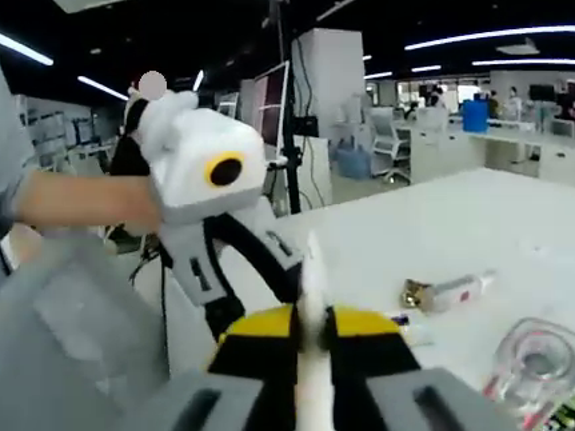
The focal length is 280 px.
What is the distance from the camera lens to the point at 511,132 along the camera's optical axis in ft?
7.384

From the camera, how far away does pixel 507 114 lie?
11.262 feet

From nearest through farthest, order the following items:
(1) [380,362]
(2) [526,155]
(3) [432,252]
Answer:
(1) [380,362] < (3) [432,252] < (2) [526,155]

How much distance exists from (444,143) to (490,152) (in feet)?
1.856

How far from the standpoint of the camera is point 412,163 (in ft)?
9.541

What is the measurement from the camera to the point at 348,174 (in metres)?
3.729

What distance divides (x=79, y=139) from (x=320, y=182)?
462.6 centimetres

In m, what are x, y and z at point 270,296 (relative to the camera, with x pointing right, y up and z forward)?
(-0.026, -0.118, 0.395)

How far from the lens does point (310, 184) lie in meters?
2.180

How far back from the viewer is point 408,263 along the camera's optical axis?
1.398 feet

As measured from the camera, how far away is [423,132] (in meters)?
2.656

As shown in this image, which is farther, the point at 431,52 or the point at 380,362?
the point at 431,52

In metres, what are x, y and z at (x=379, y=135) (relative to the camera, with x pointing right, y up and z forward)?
(1.206, 1.044, 3.438)

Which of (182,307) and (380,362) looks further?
(182,307)

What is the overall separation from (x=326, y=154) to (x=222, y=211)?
6.882ft

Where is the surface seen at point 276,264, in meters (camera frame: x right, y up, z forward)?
(-0.008, -0.034, 0.193)

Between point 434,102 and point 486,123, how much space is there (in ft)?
7.503

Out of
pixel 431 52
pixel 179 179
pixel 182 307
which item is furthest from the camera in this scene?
pixel 431 52

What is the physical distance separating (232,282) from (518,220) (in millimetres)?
607

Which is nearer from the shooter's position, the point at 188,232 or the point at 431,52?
the point at 188,232

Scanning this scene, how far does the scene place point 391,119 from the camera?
3171 mm

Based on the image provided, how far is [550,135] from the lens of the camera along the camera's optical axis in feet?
6.528

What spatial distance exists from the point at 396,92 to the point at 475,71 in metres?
1.727
